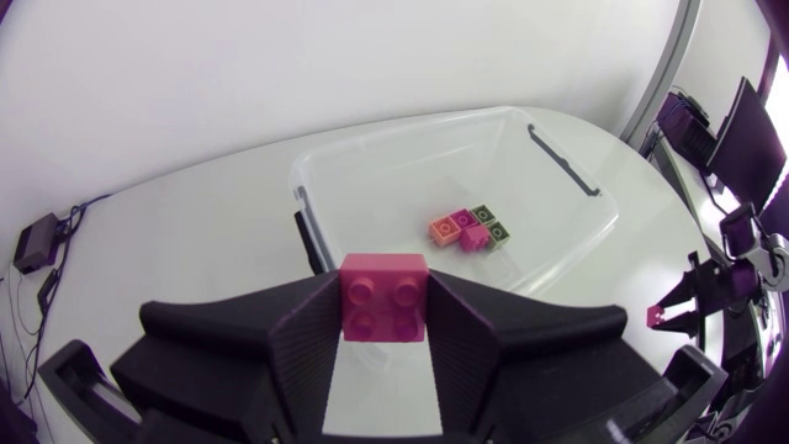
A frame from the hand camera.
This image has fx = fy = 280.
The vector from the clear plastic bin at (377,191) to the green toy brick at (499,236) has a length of 19.6 cm.
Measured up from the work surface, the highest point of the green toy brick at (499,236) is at 2.7 cm.
